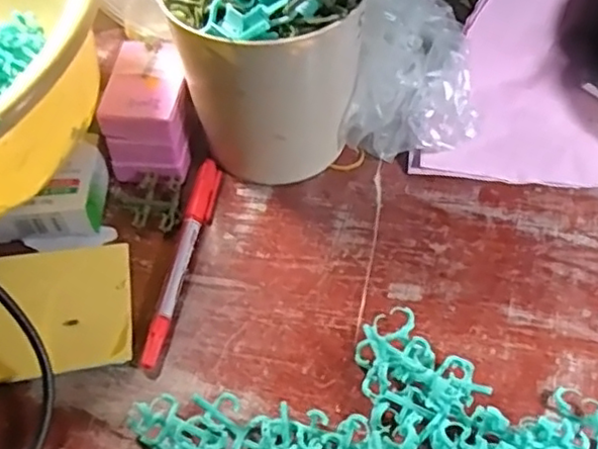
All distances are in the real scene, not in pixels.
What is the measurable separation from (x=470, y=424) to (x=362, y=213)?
5.73 inches

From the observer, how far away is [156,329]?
0.343 metres

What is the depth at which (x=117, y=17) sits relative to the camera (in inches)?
18.17

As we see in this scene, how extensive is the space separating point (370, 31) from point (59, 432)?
28.3 cm

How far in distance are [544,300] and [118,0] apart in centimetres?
35.4

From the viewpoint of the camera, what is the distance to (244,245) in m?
0.381

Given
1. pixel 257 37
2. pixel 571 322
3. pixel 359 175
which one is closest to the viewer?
pixel 257 37

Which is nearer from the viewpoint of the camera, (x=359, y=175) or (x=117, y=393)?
(x=117, y=393)

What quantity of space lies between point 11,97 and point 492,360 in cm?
27.0

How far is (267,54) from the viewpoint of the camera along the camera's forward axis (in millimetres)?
318

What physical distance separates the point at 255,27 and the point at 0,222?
184 millimetres

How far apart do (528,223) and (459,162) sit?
58mm

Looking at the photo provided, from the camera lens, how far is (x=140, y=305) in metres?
0.357

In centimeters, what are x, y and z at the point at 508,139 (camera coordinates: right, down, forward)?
(14.0, -5.7, 42.3)

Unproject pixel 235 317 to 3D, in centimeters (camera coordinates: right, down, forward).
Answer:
(-3.5, 5.1, 35.3)

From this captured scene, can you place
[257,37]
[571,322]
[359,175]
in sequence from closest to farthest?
[257,37], [571,322], [359,175]

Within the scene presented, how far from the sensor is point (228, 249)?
379mm

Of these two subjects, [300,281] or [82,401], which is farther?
[300,281]

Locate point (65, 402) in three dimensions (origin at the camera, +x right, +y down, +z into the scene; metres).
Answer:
(-0.118, 0.090, 0.324)

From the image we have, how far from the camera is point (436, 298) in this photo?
0.358 m

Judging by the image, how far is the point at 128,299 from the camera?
357 mm

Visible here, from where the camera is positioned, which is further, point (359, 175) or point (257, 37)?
point (359, 175)

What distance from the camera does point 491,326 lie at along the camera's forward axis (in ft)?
1.136
